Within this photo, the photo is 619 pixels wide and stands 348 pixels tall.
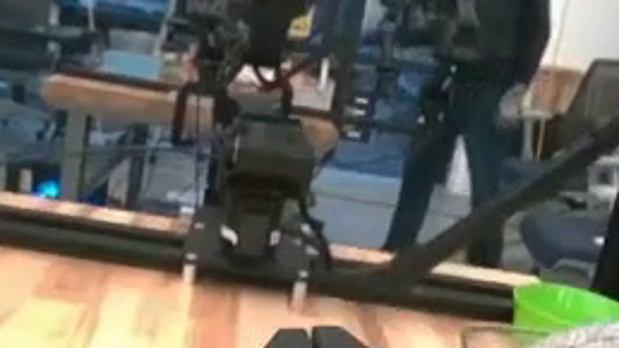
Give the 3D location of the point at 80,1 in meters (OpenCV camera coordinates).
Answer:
(-1.351, -1.012, 4.542)

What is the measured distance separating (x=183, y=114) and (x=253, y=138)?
3.989 feet

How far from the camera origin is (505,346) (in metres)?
0.716

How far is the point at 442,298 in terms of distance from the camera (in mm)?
773

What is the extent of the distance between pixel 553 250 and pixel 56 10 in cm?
325.5

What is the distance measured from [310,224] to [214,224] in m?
0.103

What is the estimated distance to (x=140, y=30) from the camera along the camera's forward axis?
182.05 inches

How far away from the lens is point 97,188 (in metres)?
2.603

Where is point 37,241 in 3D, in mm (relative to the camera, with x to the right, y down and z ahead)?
(-267, 66, 738)

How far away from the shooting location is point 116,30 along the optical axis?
460.3cm

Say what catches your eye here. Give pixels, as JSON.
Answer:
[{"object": "person", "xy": [483, 30]}]

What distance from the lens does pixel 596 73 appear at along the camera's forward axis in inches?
154.44

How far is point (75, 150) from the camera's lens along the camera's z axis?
203.8cm

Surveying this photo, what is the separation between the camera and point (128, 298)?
26.09 inches
